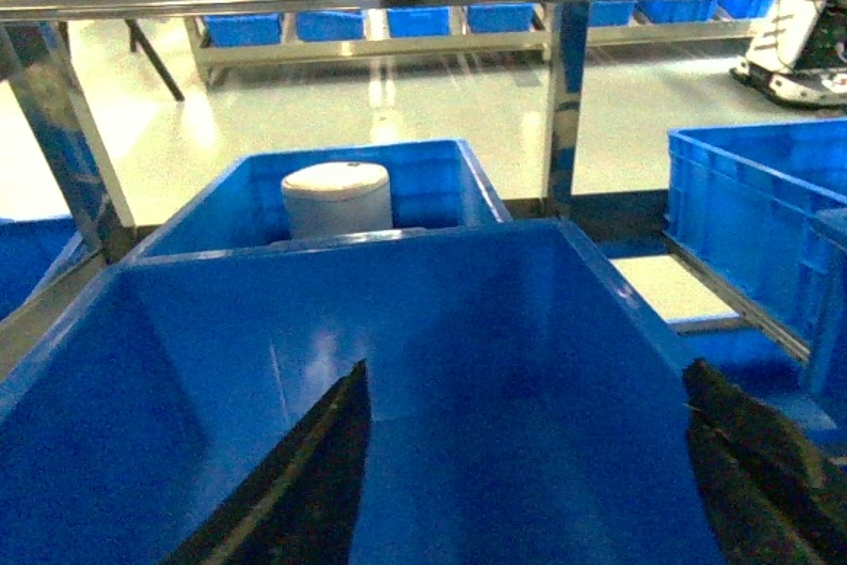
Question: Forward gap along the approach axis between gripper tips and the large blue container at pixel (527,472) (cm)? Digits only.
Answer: 23.6

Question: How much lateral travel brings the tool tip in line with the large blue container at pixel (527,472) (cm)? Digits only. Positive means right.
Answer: +3.7

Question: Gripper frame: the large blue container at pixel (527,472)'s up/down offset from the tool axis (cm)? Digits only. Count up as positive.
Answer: -29.7

